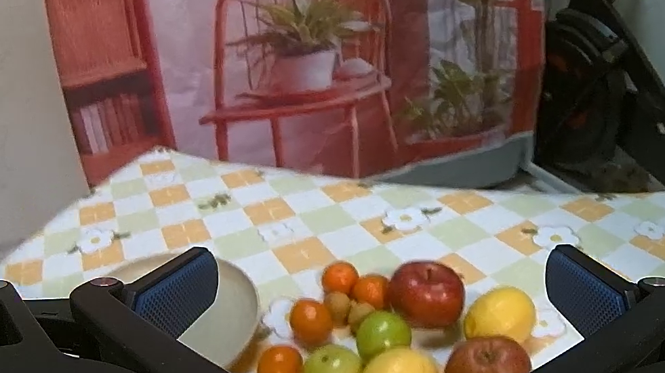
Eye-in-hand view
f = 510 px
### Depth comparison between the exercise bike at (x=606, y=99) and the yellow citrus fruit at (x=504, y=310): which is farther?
the exercise bike

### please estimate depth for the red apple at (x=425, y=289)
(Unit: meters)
0.416 m

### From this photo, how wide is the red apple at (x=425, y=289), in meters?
0.065 m

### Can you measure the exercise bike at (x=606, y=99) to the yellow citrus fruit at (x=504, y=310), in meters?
1.150 m

